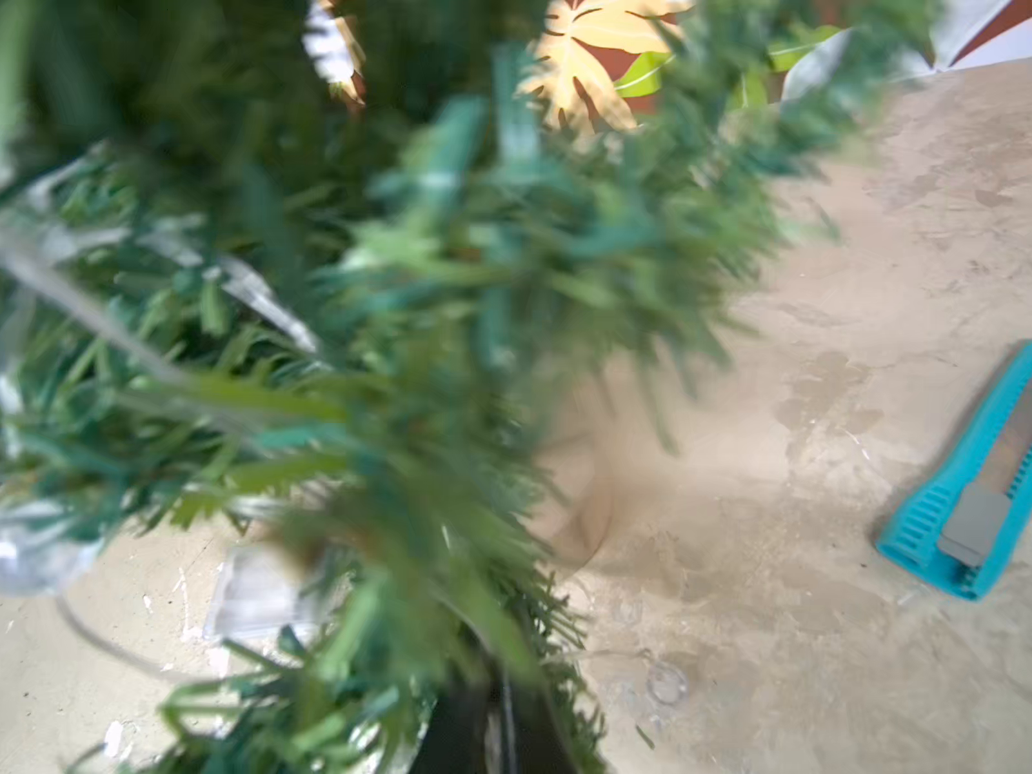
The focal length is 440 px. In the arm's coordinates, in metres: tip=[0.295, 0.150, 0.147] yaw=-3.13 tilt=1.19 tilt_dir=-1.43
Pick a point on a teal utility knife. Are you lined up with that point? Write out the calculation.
Teal utility knife: pixel (991, 469)
Where the gripper would land if lowered straight down: (584, 713)
Error right in the picture ≈ 0.193 m
Error up in the picture ≈ 0.078 m
Picture right, in the arm's axes = (cos(yaw), sin(yaw)) = (cos(-3.13), sin(-3.13)) = (-1.000, -0.012)
Picture up, in the arm's axes = (-sin(yaw), cos(yaw)) = (0.012, -1.000)
Move = error right × picture right + error up × picture up = 0.193 × (-1.000, -0.012) + 0.078 × (0.012, -1.000) = (-0.192, -0.080) m
Target = tip + move = (0.295, 0.150) + (-0.192, -0.080) = (0.103, 0.070) m
Distance to move = √((-0.192)² + (-0.080)²) = 0.208 m
Lined up (within 0.02 m)? 0.208 ≥ 0.02, so no
